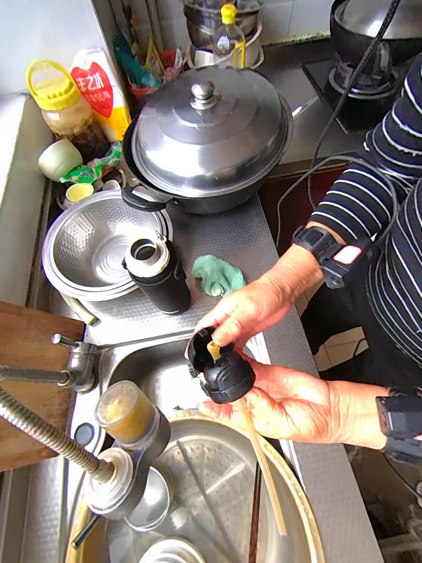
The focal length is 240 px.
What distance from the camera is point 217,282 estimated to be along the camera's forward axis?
20.24 inches

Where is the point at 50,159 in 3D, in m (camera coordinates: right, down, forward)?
(-0.390, -0.296, 0.583)

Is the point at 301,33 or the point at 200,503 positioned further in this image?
the point at 301,33

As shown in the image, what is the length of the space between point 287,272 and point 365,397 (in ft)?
0.534

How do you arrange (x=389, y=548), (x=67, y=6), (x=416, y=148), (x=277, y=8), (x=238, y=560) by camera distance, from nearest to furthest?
(x=416, y=148) < (x=238, y=560) < (x=67, y=6) < (x=389, y=548) < (x=277, y=8)

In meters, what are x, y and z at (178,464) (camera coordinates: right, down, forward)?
(-0.067, 0.376, 0.494)

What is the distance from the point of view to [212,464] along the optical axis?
0.497 m

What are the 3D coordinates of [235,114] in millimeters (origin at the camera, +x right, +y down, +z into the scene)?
(51, -343, 493)

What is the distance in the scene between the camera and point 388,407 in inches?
8.69

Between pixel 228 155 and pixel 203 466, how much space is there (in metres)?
0.640

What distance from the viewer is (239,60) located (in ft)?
2.228

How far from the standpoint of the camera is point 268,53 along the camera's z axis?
90.1 cm

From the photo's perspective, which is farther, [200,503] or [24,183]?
[24,183]

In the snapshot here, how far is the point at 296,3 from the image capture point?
0.843 meters

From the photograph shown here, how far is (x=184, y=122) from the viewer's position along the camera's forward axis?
0.497m

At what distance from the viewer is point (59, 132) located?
611 millimetres

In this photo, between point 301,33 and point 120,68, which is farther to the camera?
point 301,33

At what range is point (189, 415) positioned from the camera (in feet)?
1.495

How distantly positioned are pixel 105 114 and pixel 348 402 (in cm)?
83.2

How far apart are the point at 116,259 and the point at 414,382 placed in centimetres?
66.1

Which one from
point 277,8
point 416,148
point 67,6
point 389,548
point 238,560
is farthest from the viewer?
point 277,8

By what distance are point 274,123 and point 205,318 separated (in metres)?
0.469

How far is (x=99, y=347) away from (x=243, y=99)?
24.11 inches
